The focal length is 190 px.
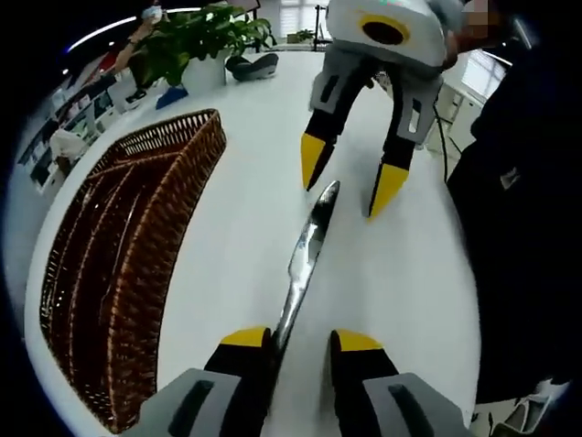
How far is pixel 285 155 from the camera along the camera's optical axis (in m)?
0.22

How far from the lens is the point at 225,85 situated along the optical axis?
45.6 cm

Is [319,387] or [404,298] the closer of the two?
[319,387]

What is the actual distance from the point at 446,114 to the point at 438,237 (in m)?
2.86

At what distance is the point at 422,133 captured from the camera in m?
0.11

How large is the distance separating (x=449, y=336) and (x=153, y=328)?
0.24 metres

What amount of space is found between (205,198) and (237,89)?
39.4 cm

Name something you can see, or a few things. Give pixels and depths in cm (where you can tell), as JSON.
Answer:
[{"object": "potted plant", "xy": [202, 39]}, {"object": "knife", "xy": [306, 259], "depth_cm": 13.8}, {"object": "wicker tray", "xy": [118, 282]}, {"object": "table", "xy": [237, 218], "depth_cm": 16.9}]

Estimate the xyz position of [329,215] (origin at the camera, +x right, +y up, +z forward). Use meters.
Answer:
(0.032, 0.002, 0.159)

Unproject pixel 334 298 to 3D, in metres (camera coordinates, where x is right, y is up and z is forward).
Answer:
(0.030, -0.056, 0.126)

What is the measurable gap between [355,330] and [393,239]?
0.08m

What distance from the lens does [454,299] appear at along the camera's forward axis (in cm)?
11.3

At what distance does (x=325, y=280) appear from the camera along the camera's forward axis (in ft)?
0.44

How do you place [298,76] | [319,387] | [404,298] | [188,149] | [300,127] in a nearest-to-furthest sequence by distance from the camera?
[319,387] → [404,298] → [188,149] → [300,127] → [298,76]

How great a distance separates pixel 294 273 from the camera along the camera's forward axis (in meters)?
0.13

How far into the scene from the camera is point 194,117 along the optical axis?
0.21m

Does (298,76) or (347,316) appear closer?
(347,316)

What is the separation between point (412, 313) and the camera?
0.369ft
